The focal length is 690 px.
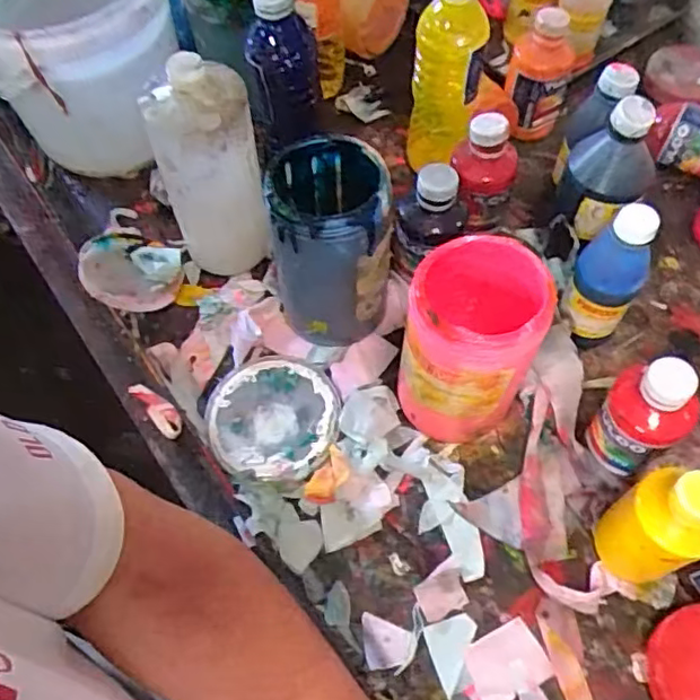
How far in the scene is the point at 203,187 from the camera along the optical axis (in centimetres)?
56.0

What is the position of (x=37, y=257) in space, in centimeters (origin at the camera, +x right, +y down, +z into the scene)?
(-32.1, -9.5, 71.2)

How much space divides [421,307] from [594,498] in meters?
0.226

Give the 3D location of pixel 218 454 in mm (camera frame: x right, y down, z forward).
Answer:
(-110, 87, 580)

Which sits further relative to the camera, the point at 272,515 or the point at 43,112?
the point at 43,112

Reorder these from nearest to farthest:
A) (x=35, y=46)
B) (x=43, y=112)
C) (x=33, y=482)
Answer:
(x=33, y=482), (x=35, y=46), (x=43, y=112)

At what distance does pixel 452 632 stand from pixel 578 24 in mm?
615

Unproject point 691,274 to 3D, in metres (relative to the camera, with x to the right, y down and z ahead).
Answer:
(0.329, -0.072, 0.667)

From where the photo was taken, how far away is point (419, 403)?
1.773ft

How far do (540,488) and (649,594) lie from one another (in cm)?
10.9

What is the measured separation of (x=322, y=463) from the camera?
0.567 m

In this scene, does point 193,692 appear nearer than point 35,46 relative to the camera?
Yes

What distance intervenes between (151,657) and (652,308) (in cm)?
51.2

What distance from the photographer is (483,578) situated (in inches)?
20.87

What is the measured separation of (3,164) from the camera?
751mm

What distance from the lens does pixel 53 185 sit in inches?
30.05

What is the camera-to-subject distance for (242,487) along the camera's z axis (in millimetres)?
541

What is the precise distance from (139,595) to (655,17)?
833mm

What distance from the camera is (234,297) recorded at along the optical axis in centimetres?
64.8

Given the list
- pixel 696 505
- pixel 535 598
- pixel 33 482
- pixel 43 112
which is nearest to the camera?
pixel 33 482

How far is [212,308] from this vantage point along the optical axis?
0.644 m

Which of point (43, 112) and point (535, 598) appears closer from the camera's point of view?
point (535, 598)

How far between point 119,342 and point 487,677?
1.364 ft
